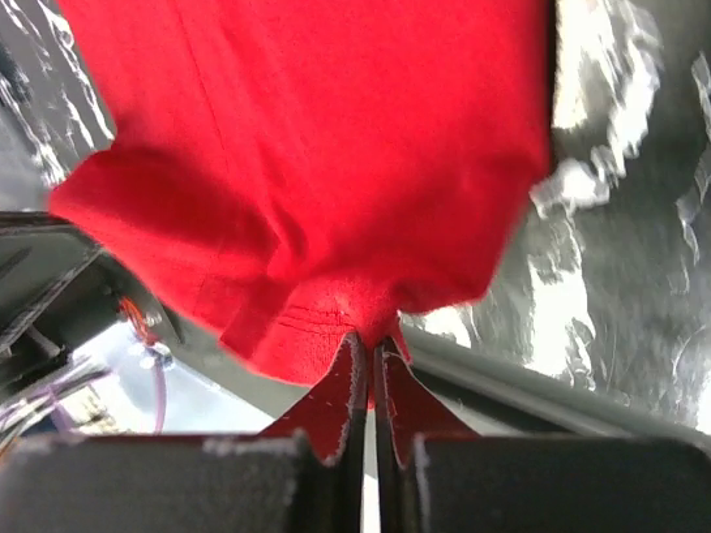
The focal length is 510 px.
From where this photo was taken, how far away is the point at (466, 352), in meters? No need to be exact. 0.21 m.
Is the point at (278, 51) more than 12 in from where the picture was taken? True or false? False.
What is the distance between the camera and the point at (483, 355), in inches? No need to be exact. 8 in.
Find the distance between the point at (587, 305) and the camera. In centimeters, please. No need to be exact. 16 cm.
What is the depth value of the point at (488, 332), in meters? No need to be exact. 0.20 m.
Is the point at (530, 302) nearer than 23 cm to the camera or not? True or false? True.
